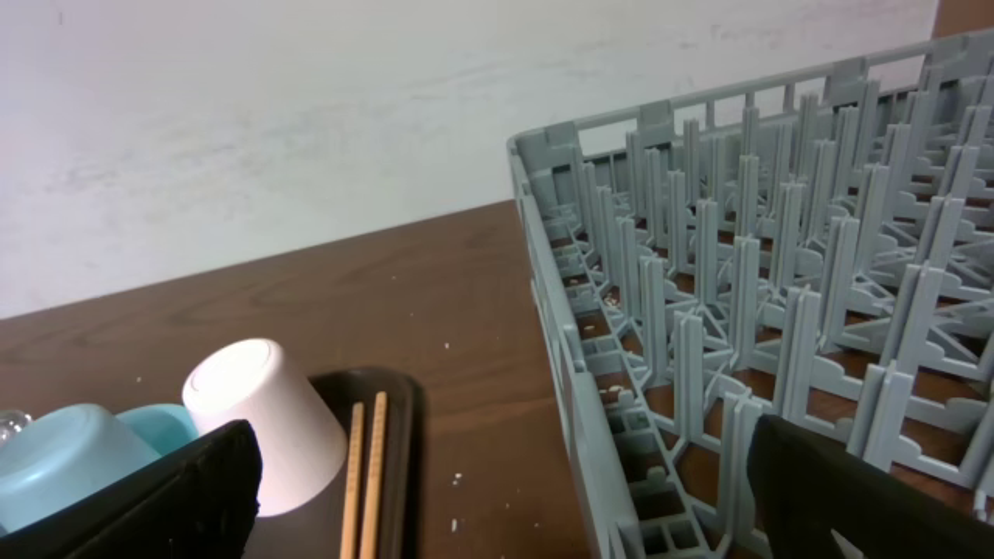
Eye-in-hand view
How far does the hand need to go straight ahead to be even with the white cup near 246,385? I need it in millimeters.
146 mm
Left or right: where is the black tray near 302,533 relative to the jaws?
left
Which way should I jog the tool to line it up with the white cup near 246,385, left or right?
left
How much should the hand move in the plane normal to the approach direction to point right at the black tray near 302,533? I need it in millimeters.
left 106 mm; down 173 mm
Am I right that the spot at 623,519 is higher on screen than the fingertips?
no
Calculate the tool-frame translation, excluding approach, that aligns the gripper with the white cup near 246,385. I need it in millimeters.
left 132 mm; down 92 mm
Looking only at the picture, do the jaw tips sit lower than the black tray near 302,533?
no
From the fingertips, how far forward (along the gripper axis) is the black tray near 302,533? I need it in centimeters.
12.1 cm
